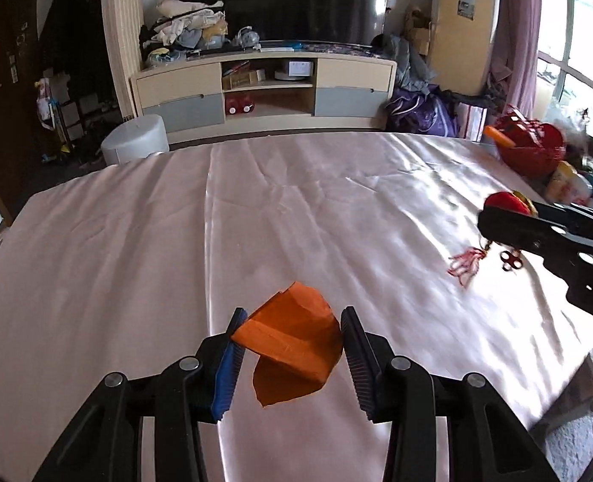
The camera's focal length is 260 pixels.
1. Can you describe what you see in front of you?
My two dark jaws are around a crumpled or folded orange piece that looks like paper, above a wide, pale pinkish cover. Another dark gripper reaches in from the right near a red item and a tassel. Behind them are a low cabinet with a dark screen, piles of household items, and a bright window with a curtain.
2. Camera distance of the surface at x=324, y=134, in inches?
17.8 inches.
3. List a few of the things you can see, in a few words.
Orange folded paper, tassel, cabinet, dark screen, red basket, curtain
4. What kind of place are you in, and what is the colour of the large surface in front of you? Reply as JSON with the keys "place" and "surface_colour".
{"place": "a room in a home", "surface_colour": "pale pink"}
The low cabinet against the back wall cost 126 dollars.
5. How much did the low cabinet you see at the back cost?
The low cabinet cost 126 dollars.
